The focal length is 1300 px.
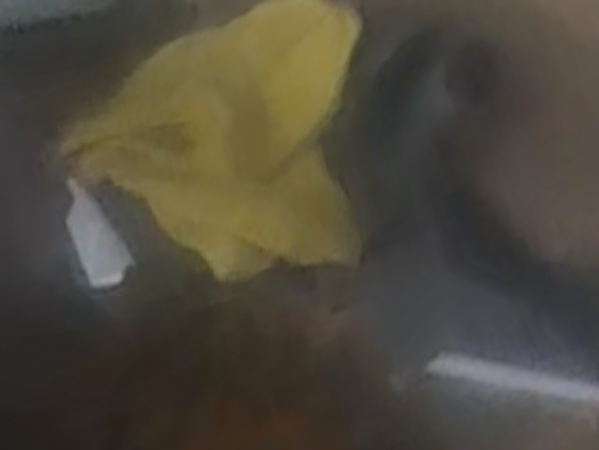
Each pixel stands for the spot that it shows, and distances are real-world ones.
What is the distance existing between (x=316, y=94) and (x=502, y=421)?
11.65 inches

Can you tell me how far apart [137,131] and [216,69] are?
77 mm

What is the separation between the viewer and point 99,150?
1010 mm

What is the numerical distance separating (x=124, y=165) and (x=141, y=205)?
8.2 cm

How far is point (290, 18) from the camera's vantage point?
3.258 ft

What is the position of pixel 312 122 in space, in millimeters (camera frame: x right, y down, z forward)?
(9, -75, 964)

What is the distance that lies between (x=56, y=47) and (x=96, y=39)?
0.039 m

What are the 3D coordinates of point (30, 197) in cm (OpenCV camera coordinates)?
(-20.5, -2.1, 98.7)

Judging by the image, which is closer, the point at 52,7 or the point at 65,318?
the point at 65,318

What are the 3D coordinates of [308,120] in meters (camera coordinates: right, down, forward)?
(0.006, -0.076, 0.966)

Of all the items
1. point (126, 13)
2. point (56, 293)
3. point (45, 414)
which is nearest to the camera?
point (45, 414)

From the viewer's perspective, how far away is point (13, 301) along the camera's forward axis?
0.943 m

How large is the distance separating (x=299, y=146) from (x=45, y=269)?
208mm

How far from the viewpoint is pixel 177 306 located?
90.5 cm

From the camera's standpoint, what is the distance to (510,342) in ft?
3.313

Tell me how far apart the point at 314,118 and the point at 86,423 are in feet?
0.939

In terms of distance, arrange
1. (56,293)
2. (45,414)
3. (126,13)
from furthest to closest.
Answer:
(126,13), (56,293), (45,414)

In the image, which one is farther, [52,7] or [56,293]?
[52,7]

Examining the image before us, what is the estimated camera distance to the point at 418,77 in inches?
37.87

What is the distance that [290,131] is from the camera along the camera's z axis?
96.8 cm

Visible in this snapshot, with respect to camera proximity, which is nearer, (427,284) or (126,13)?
(427,284)

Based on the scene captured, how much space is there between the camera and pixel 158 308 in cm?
91.0

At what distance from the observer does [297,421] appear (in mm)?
817
